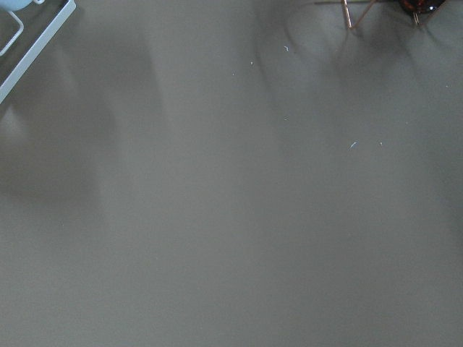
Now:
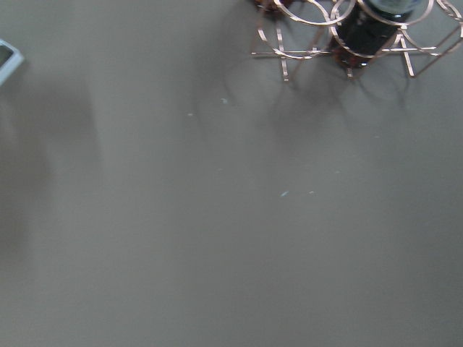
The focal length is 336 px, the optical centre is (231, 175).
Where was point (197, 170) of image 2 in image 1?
[262, 120]
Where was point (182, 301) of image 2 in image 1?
[252, 252]
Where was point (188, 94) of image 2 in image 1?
[249, 41]
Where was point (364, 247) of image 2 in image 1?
[436, 200]
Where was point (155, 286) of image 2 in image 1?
[224, 238]
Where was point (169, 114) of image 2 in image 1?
[230, 63]
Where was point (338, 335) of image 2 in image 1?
[412, 289]
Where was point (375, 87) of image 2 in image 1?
[444, 34]
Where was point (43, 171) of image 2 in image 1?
[104, 122]
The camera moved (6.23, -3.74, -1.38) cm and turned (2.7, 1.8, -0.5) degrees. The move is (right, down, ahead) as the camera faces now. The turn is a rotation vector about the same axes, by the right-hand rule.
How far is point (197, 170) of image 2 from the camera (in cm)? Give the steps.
Match in image 1: (262, 120)
Lens distortion: small
Without the rotation = (262, 120) rotated by (-2.7, -1.8, 0.5) degrees = (252, 136)
Disparity in x = 252 - 197 = 55 px
Pixels from centre = 252 - 231 = 21 px
Depth = (focal length * move right - pixels from centre * move ahead) / disparity = (336 * 6.23 - 21 * (-1.38)) / 55 = (2093.28 - (-28.98)) / 55 = 2122.26 / 55 = 38.6 cm
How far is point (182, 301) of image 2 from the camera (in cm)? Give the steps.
Match in image 1: (252, 252)
Lens distortion: small
Without the rotation = (252, 252) rotated by (-2.7, -1.8, 0.5) degrees = (241, 269)
Disparity in x = 241 - 182 = 59 px
Pixels from centre = 241 - 231 = 10 px
Depth = (focal length * move right - pixels from centre * move ahead) / disparity = (336 * 6.23 - 10 * (-1.38)) / 59 = (2093.28 - (-13.8)) / 59 = 2107.08 / 59 = 35.7 cm
